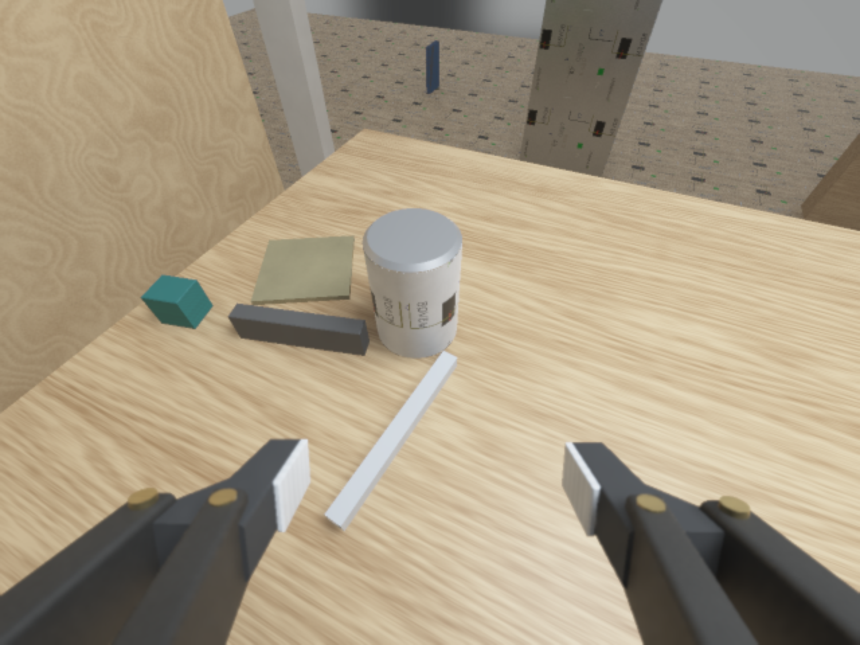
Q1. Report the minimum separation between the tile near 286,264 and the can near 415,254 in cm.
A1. around 4.3cm

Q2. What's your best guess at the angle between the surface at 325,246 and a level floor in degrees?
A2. around 0 deg

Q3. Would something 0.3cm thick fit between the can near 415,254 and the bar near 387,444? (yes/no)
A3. yes

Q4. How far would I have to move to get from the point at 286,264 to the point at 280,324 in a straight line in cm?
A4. around 11.2cm

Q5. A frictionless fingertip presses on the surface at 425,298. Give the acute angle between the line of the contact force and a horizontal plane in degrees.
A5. around 0 deg

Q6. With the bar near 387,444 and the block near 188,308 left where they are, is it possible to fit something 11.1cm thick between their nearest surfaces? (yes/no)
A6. yes

